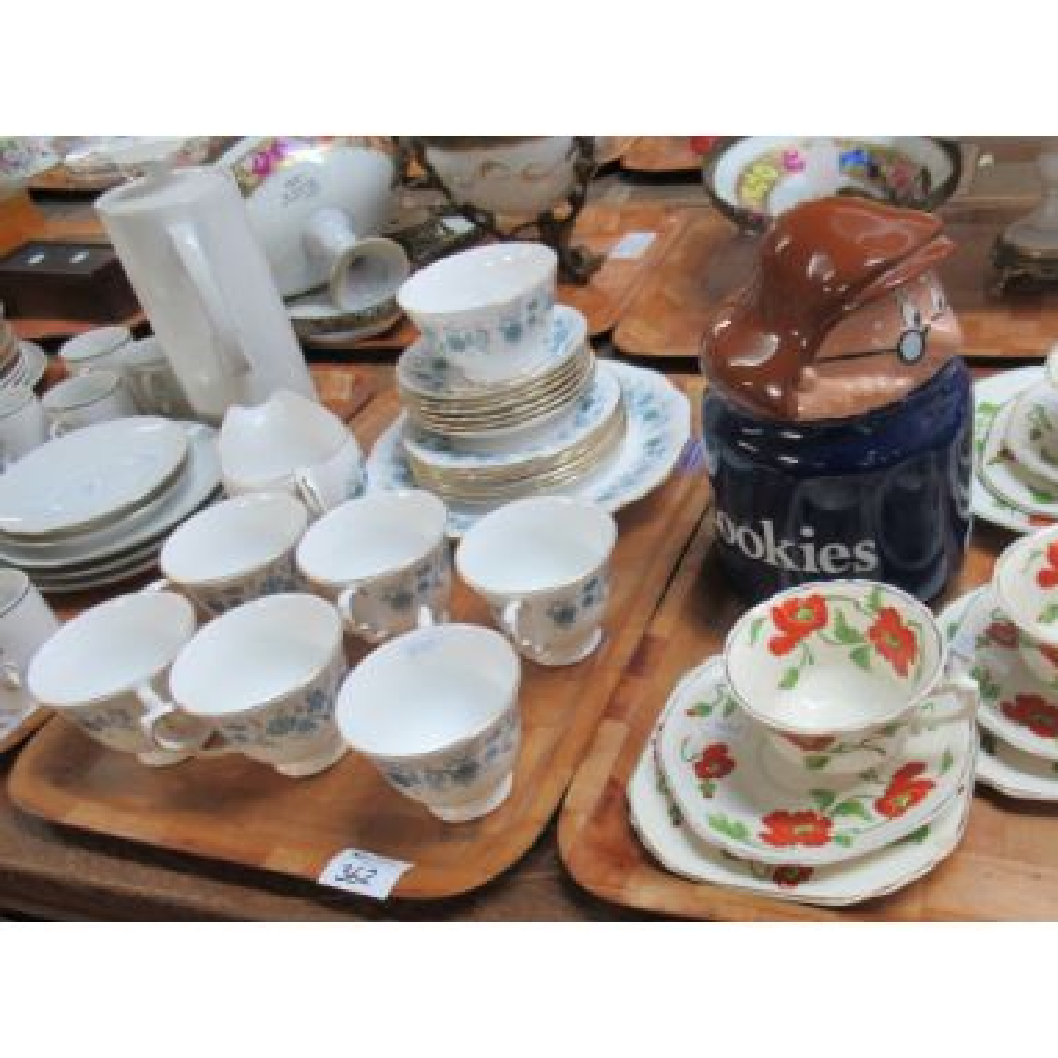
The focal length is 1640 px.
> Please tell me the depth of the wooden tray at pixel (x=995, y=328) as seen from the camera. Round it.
116 centimetres.
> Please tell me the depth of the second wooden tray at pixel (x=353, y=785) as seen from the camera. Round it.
90 centimetres.
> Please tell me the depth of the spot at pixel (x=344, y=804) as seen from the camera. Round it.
89 centimetres.
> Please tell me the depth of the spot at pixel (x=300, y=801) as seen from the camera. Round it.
89 centimetres.
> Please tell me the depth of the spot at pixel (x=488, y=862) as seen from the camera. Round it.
84 centimetres.
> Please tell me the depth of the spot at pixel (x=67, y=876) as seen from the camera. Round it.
90 centimetres.
